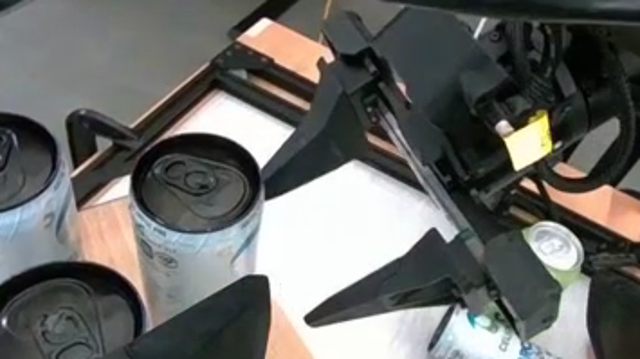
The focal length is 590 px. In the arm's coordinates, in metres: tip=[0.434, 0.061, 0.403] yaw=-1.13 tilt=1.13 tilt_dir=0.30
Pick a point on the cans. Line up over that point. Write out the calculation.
Cans: pixel (62, 228)
Spot straight below the gripper: below the image
Offset right in the image ~ -0.110 m
Offset up in the image ~ 0.096 m
Image right, in the arm's axes = (cos(yaw), sin(yaw)) = (cos(-1.13), sin(-1.13)) = (0.427, -0.904)
Image up, in the arm's axes = (-sin(yaw), cos(yaw)) = (0.904, 0.427)
Move = offset right * image right + offset up * image up = -0.110 * (0.427, -0.904) + 0.096 * (0.904, 0.427) = (0.040, 0.140) m
New position = tip + move = (0.434, 0.061) + (0.040, 0.140) = (0.474, 0.201) m
Length of the move = sqrt(0.040**2 + 0.140**2) = 0.146 m
Lined up to begin with (within 0.02 m)? 0.146 >= 0.02, so no
